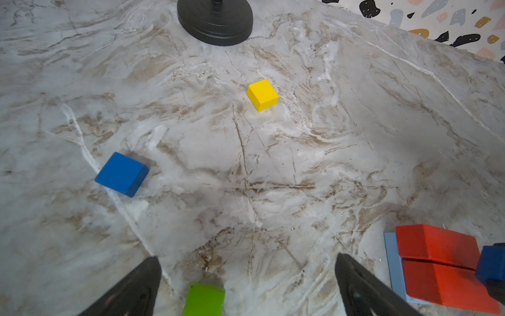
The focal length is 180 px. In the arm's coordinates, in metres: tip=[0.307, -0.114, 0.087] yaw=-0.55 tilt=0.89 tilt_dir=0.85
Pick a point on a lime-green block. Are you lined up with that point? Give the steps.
Lime-green block: pixel (204, 299)
Where the gripper would land if it went straight down: (230, 260)
Error right in the image ≈ -0.022 m
Error up in the image ≈ -0.025 m
Image right, in the arm's axes = (cos(yaw), sin(yaw)) = (cos(-0.55), sin(-0.55)) = (0.853, -0.523)
Image up, in the arm's axes = (-sin(yaw), cos(yaw)) = (0.523, 0.853)
Move = error right × image right + error up × image up = -0.022 × (0.853, -0.523) + (-0.025) × (0.523, 0.853) = (-0.032, -0.010) m
New position = tip + move = (0.307, -0.114) + (-0.032, -0.010) = (0.275, -0.124) m
Length of the move = √((-0.032)² + (-0.010)²) = 0.034 m
Lined up (within 0.02 m)? 0.034 ≥ 0.02, so no
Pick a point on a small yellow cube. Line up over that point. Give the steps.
Small yellow cube: pixel (263, 94)
Where the gripper would land if it went straight down: (230, 260)
Error right in the image ≈ 0.033 m
Error up in the image ≈ 0.176 m
Image right, in the arm's axes = (cos(yaw), sin(yaw)) = (cos(-0.55), sin(-0.55)) = (0.853, -0.523)
Image up, in the arm's axes = (-sin(yaw), cos(yaw)) = (0.523, 0.853)
Move = error right × image right + error up × image up = 0.033 × (0.853, -0.523) + 0.176 × (0.523, 0.853) = (0.120, 0.133) m
New position = tip + move = (0.307, -0.114) + (0.120, 0.133) = (0.427, 0.019) m
Length of the move = √(0.120² + 0.133²) = 0.179 m
Already lined up (within 0.02 m)? 0.179 ≥ 0.02, so no
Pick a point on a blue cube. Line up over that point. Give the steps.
Blue cube: pixel (121, 173)
Where the gripper would land if it went straight down: (230, 260)
Error right in the image ≈ -0.103 m
Error up in the image ≈ 0.069 m
Image right, in the arm's axes = (cos(yaw), sin(yaw)) = (cos(-0.55), sin(-0.55)) = (0.853, -0.523)
Image up, in the arm's axes = (-sin(yaw), cos(yaw)) = (0.523, 0.853)
Move = error right × image right + error up × image up = -0.103 × (0.853, -0.523) + 0.069 × (0.523, 0.853) = (-0.052, 0.113) m
New position = tip + move = (0.307, -0.114) + (-0.052, 0.113) = (0.255, -0.001) m
Length of the move = √((-0.052)² + 0.113²) = 0.124 m
Already lined up (within 0.02 m)? 0.124 ≥ 0.02, so no
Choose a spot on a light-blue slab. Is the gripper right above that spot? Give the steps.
Light-blue slab: pixel (392, 259)
Where the gripper would land if it went straight down: (230, 260)
Error right in the image ≈ 0.173 m
Error up in the image ≈ -0.003 m
Image right, in the arm's axes = (cos(yaw), sin(yaw)) = (cos(-0.55), sin(-0.55)) = (0.853, -0.523)
Image up, in the arm's axes = (-sin(yaw), cos(yaw)) = (0.523, 0.853)
Move = error right × image right + error up × image up = 0.173 × (0.853, -0.523) + (-0.003) × (0.523, 0.853) = (0.146, -0.093) m
New position = tip + move = (0.307, -0.114) + (0.146, -0.093) = (0.453, -0.207) m
Length of the move = √(0.146² + (-0.093)²) = 0.173 m
Lined up (within 0.02 m)? 0.173 ≥ 0.02, so no
